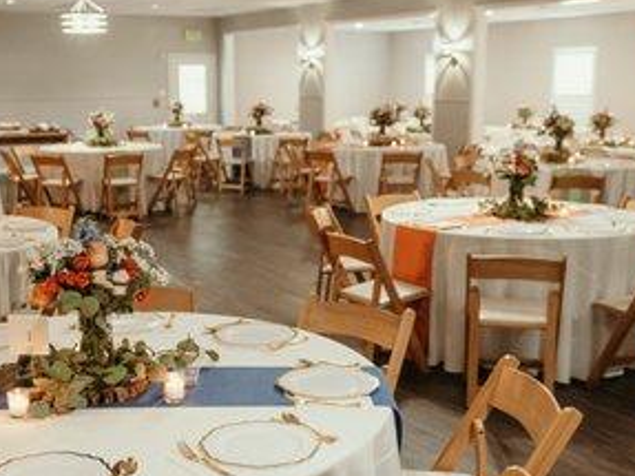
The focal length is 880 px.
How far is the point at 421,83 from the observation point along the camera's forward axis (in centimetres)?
1932

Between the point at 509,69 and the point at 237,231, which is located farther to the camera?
the point at 509,69

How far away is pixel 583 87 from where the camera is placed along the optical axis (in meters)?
15.9

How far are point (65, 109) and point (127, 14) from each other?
2.12 meters

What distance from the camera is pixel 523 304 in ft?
14.9

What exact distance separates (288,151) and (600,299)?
7653mm

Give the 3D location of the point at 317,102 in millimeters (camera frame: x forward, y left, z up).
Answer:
(15022, 23, 2268)

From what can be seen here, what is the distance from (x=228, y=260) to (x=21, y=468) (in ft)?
19.7

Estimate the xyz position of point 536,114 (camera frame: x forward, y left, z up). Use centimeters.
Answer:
(1646, -391, 222)

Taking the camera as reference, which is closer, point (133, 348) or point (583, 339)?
point (133, 348)

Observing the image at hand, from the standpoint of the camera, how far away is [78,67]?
16.3 meters

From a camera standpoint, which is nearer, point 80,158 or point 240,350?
point 240,350

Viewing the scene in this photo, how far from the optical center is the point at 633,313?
4.39 m

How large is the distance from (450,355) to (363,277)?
2.97 feet

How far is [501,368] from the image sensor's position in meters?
2.46

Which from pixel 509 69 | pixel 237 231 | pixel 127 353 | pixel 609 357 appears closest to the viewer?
pixel 127 353

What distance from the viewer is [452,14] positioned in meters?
12.1

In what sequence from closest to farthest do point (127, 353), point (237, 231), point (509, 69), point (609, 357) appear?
point (127, 353) < point (609, 357) < point (237, 231) < point (509, 69)

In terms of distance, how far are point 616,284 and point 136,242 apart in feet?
10.3

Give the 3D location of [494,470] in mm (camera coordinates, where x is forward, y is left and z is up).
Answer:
(3692, -723, -960)

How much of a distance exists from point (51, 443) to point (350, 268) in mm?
3572

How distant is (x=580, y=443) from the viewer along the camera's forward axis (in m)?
3.95

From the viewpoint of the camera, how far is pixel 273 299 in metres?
6.35
